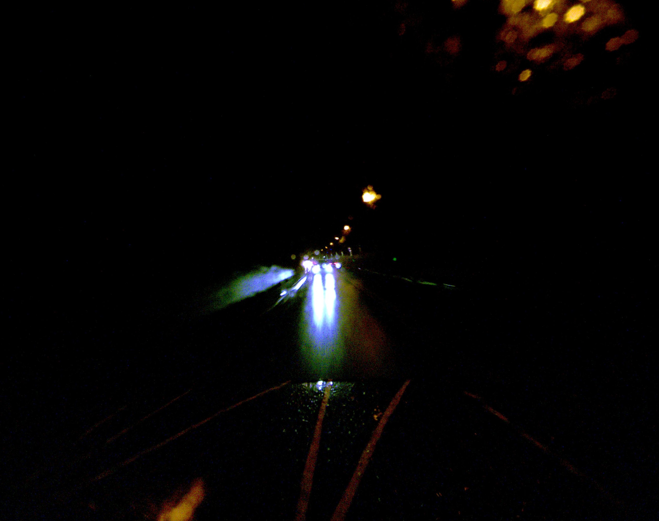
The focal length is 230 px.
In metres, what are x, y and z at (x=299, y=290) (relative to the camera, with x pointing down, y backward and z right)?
(1.56, -13.41, -1.82)

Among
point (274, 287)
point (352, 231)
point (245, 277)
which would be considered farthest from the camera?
point (352, 231)

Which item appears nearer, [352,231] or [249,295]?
[249,295]

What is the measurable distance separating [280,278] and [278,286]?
135cm

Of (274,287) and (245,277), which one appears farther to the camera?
(274,287)

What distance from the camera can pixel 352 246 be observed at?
1874 inches

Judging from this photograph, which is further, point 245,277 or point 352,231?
point 352,231

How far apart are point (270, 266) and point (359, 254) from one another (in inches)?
1225

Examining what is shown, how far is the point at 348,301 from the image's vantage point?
948 centimetres

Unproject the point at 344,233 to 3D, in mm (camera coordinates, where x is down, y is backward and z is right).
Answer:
(-3698, -28654, 1666)

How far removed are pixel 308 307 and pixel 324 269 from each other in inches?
779

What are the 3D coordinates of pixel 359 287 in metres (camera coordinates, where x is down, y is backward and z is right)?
(1.46, -13.92, 1.74)

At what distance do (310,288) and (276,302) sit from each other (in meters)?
5.47

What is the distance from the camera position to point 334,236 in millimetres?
33010

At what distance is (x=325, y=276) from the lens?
28311mm

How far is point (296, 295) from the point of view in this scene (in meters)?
11.3

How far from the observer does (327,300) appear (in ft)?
32.0

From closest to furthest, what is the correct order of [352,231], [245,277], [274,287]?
[245,277]
[274,287]
[352,231]

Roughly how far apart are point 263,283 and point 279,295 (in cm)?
166

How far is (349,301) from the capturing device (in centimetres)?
945

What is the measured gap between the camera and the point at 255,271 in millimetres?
10621

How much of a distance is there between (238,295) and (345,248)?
1903 inches

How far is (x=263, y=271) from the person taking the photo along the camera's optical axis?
11998mm
